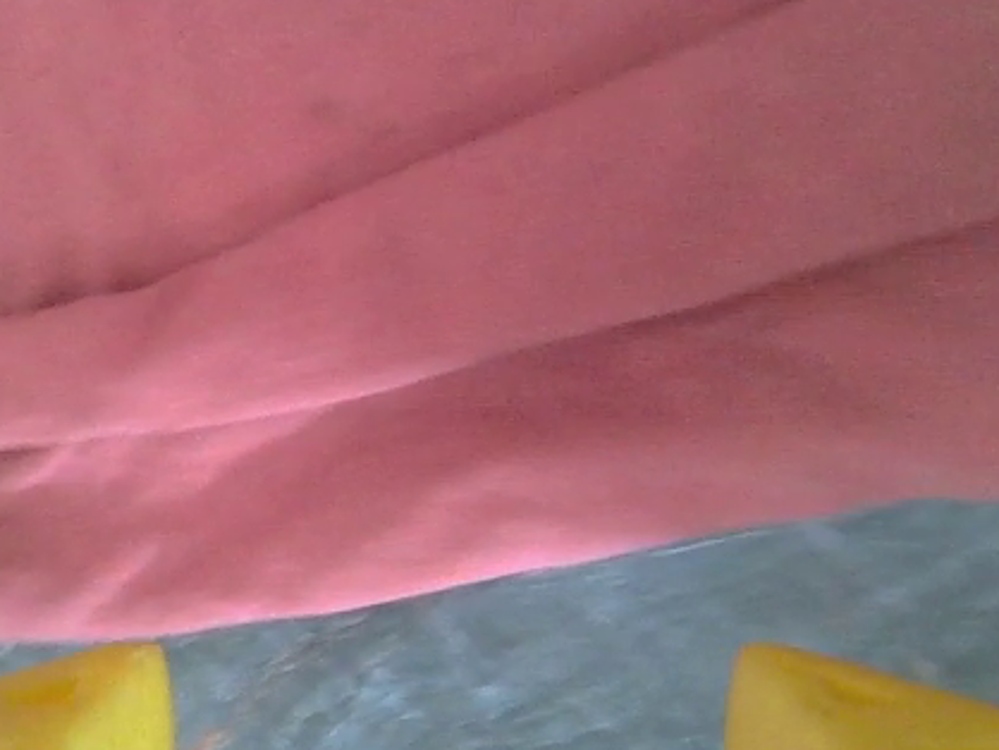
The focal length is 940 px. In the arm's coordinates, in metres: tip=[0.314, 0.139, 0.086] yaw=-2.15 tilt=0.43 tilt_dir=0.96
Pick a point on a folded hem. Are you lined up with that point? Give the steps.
Folded hem: at (462, 443)
Going straight down, the gripper lands at: (632, 389)
Error right in the picture ≈ -0.029 m
Error up in the picture ≈ -0.018 m
Picture right, in the arm's axes = (cos(yaw), sin(yaw)) = (cos(-2.15), sin(-2.15)) = (-0.547, -0.837)
Picture up, in the arm's axes = (-sin(yaw), cos(yaw)) = (0.837, -0.547)
Move = error right × picture right + error up × picture up = -0.029 × (-0.547, -0.837) + (-0.018) × (0.837, -0.547) = (0.001, 0.034) m
Target = tip + move = (0.314, 0.139) + (0.001, 0.034) = (0.315, 0.173) m
Length of the move = √(0.001² + 0.034²) = 0.034 m
Lined up (within 0.02 m)? 0.034 ≥ 0.02, so no
